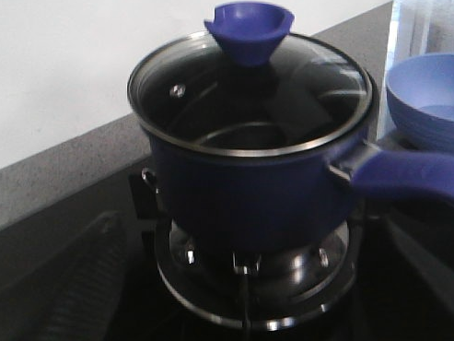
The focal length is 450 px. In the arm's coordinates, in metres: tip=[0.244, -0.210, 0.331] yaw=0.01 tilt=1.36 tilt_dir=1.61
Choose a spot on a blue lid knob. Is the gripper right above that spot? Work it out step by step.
Blue lid knob: at (251, 43)
Where the gripper would land: below the picture
Offset right in the picture ~ 0.003 m
Offset up in the picture ~ 0.177 m
Picture right, in the arm's axes = (cos(yaw), sin(yaw)) = (cos(0.01), sin(0.01)) = (1.000, 0.010)
Picture up, in the arm's axes = (-sin(yaw), cos(yaw)) = (-0.010, 1.000)
Move = offset right * picture right + offset up * picture up = 0.003 * (1.000, 0.010) + 0.177 * (-0.010, 1.000) = (0.001, 0.177) m
Goal = tip + move = (0.244, -0.210) + (0.001, 0.177) = (0.245, -0.033) m
Distance to move = sqrt(0.001**2 + 0.177**2) = 0.177 m
Lined up (within 0.02 m)? 0.177 >= 0.02, so no
